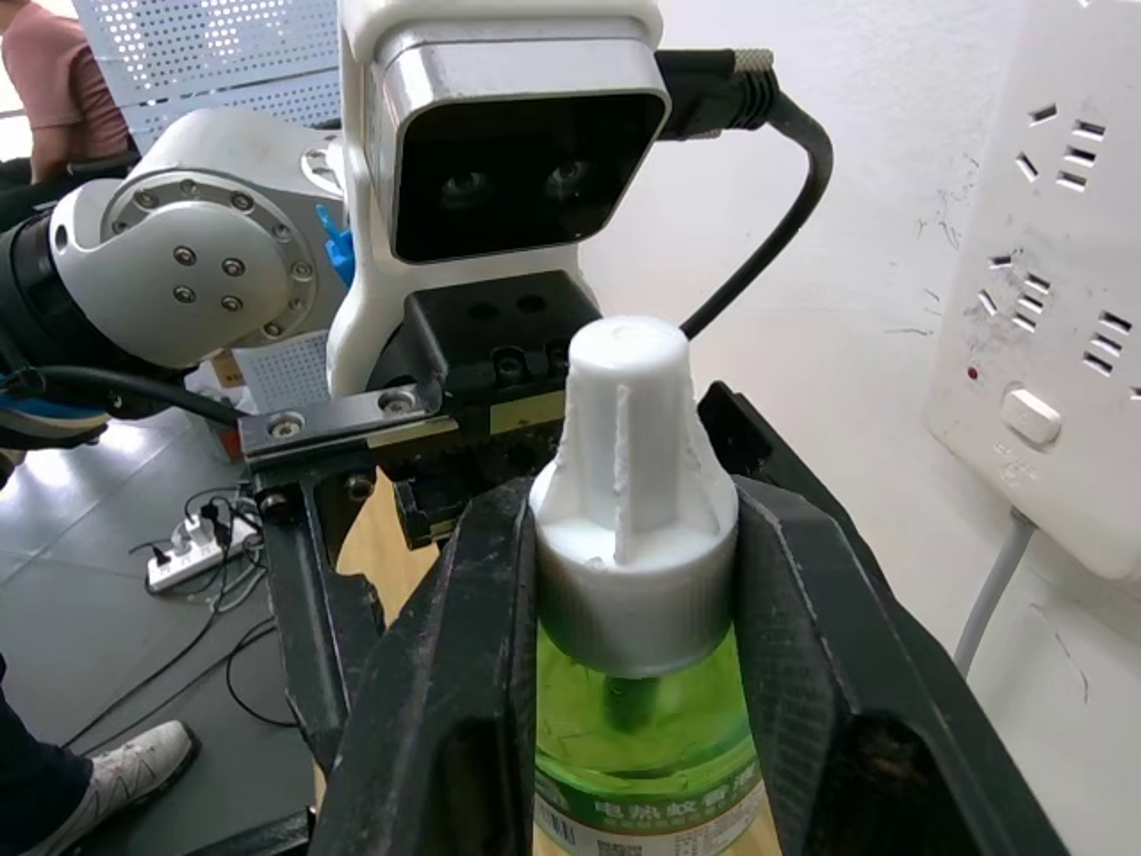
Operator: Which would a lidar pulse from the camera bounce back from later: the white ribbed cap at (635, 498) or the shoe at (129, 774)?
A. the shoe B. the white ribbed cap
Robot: A
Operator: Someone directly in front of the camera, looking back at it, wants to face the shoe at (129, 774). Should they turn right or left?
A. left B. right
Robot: B
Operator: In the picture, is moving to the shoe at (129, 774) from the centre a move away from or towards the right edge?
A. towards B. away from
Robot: B
